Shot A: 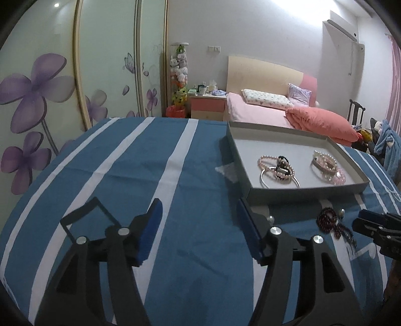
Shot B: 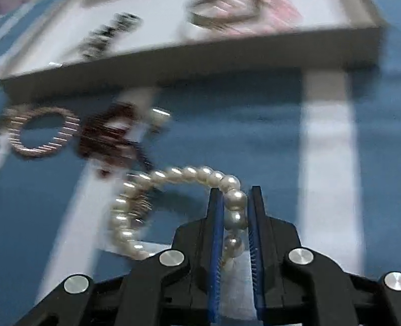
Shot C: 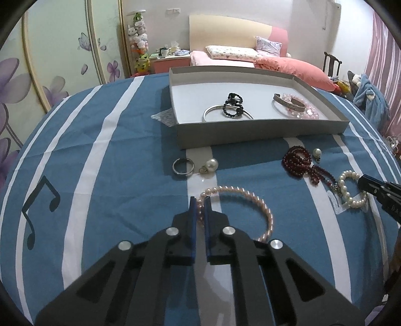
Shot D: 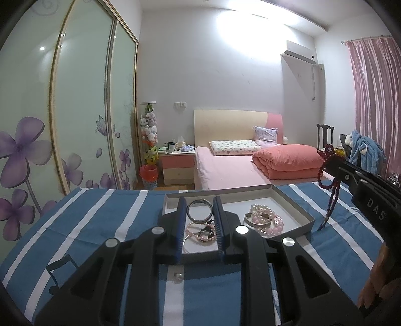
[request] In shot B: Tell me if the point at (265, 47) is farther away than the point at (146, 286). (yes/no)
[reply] Yes
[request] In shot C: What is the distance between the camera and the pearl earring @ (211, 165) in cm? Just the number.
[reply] 15.0
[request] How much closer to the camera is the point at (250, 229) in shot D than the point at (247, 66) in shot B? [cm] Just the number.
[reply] 11.7
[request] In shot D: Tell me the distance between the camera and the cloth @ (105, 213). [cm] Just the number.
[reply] 35.0
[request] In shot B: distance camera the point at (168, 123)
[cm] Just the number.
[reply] 19.6
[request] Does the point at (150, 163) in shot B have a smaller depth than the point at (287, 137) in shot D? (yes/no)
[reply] Yes
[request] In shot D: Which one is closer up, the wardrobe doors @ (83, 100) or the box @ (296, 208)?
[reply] box
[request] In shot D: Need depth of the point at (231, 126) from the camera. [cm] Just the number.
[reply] 223.7
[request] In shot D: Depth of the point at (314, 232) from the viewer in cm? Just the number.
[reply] 25.9
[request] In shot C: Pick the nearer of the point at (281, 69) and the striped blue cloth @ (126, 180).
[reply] striped blue cloth @ (126, 180)
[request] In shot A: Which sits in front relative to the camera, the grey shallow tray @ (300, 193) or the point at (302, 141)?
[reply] grey shallow tray @ (300, 193)
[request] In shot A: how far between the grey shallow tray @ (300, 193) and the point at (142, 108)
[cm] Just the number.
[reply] 157.8
